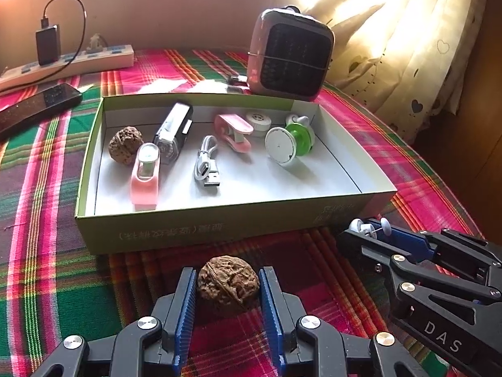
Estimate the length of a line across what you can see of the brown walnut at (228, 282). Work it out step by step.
True size ≈ 2.8 cm
Endpoints: (228, 256), (228, 316)
Size in the image = 316 − 256 = 60 px
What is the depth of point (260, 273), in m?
0.112
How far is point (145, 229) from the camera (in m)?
0.127
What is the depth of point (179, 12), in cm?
40.2
